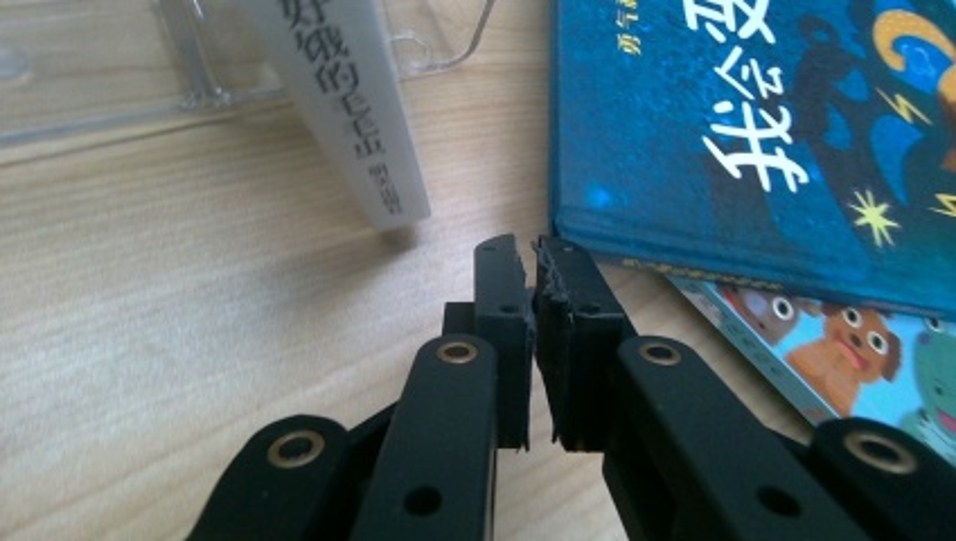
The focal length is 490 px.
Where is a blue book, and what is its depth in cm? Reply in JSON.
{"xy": [767, 136], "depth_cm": 15.2}
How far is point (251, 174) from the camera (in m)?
0.130
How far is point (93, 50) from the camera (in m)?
0.130
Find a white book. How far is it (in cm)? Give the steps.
Position in the image: (339, 102)
Opposite edges: (307, 122), (395, 72)
Size in pixels = sqrt((395 - 307)^2 + (122 - 72)^2) = 101 px
Actual size ≈ 1.6 cm
Depth = focal length * actual size / size in pixels = 490 * 1.6 / 101 = 7.8 cm
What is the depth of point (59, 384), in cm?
10.5
